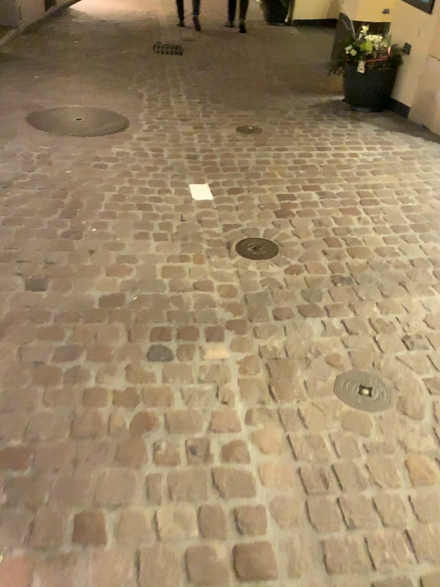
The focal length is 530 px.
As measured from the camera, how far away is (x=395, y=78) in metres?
4.51

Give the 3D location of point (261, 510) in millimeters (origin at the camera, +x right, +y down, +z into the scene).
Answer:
(105, 554, 1371)

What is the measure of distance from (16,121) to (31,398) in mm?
2781

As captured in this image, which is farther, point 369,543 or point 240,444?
point 240,444

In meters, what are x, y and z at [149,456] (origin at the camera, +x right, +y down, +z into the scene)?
(-0.19, 0.45, 1.48)

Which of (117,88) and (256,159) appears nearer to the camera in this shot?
(256,159)

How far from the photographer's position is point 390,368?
6.10 feet

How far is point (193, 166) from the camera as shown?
3.32m

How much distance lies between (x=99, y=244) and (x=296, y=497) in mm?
1472

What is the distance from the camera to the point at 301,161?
137 inches

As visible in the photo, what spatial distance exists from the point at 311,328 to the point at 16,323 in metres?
1.09

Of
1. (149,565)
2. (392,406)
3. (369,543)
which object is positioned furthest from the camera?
(392,406)

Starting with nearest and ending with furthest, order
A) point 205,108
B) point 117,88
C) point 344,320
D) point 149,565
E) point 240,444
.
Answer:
point 149,565 < point 240,444 < point 344,320 < point 205,108 < point 117,88

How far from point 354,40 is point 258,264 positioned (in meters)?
3.00

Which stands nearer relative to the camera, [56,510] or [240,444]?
[56,510]

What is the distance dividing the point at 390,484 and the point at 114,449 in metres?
0.76

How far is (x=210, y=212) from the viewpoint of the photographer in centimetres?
280

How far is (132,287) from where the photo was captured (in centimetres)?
216

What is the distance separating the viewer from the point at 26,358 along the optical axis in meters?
1.77

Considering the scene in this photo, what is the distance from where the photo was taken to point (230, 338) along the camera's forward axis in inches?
76.9

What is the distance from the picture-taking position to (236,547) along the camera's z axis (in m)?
1.28

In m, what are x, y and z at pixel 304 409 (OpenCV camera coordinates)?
(0.27, 0.36, 1.69)

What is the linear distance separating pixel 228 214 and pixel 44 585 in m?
1.98
